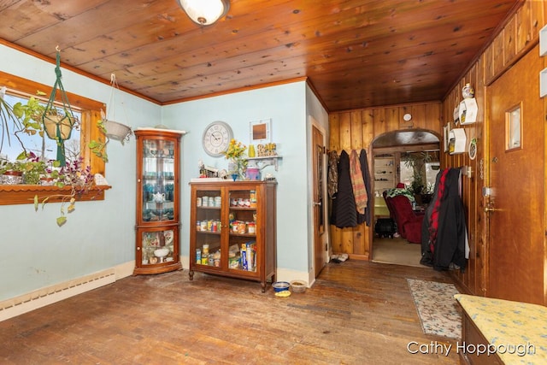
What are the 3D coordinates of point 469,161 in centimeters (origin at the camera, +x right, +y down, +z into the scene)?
(202, -21, 254)

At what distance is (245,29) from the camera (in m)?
1.97

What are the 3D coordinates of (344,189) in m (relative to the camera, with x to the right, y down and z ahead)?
(1.05, 0.10, 3.69)

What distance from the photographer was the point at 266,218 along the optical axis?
2.69 meters

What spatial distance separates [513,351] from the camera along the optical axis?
3.05 ft

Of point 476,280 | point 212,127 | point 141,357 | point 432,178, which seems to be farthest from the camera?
point 432,178

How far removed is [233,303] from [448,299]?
83.2 inches

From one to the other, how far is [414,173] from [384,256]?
163 inches

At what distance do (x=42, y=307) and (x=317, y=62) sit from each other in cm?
351

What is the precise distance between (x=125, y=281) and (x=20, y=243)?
1.09m

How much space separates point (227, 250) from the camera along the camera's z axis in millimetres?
2814

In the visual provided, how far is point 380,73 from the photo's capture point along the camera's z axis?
2.72 m

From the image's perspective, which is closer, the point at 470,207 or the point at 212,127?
the point at 470,207

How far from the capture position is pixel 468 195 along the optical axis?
257cm

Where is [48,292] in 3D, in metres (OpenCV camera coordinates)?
(-2.14, 1.05, 2.35)

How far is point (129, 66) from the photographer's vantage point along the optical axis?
258cm

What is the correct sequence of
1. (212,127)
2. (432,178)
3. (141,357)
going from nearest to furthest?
(141,357) < (212,127) < (432,178)

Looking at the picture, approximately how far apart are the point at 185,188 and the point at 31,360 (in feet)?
7.13

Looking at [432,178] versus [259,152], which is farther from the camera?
[432,178]

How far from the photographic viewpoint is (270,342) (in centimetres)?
178

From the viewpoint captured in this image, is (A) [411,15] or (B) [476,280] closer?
(A) [411,15]

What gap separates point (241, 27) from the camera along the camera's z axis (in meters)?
1.95

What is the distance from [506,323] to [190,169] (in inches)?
131
